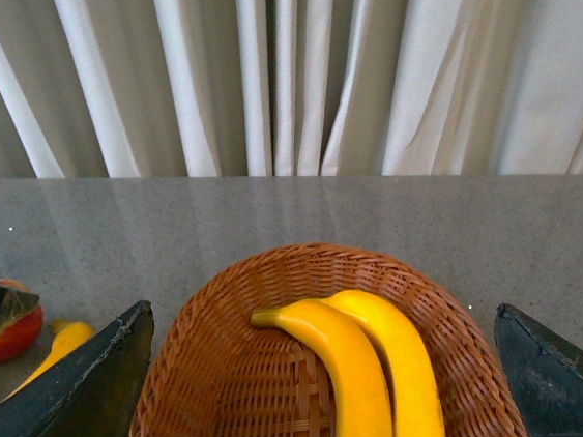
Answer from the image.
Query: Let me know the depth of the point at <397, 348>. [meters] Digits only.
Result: 0.303
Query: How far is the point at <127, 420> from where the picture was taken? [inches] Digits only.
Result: 3.4
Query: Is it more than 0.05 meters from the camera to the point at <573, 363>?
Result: yep
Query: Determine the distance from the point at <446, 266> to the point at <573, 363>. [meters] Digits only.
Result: 0.419
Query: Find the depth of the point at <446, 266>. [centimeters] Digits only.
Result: 47.5
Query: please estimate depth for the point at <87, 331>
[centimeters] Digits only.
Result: 36.9
